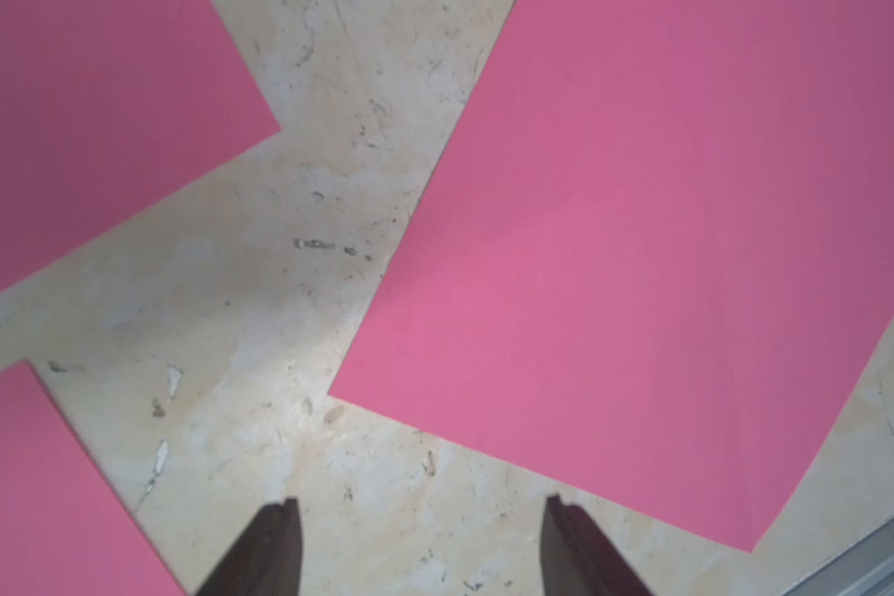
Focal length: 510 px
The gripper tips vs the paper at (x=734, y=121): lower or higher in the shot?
Lower.
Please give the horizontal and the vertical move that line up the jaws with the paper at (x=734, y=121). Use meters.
0.102 m to the right and 0.044 m up.
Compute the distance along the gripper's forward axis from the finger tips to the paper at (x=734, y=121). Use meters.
0.091 m.
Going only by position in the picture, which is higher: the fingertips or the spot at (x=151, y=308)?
The spot at (x=151, y=308).
